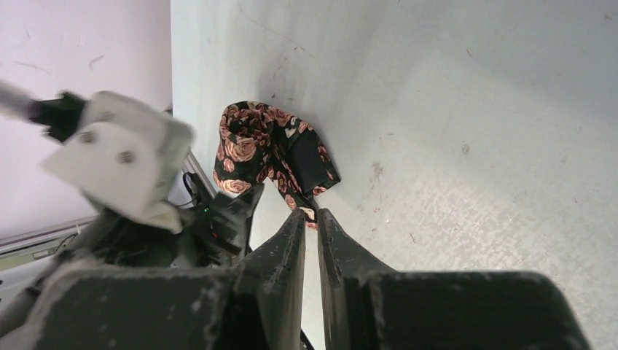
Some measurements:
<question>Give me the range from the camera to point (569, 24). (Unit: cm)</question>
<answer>That's 13.4 cm.</answer>
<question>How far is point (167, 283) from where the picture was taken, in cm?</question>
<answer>The depth is 3.4 cm.</answer>
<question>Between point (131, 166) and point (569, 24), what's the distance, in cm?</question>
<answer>Approximately 20.4 cm.</answer>
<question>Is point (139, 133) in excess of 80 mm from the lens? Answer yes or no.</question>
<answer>yes</answer>
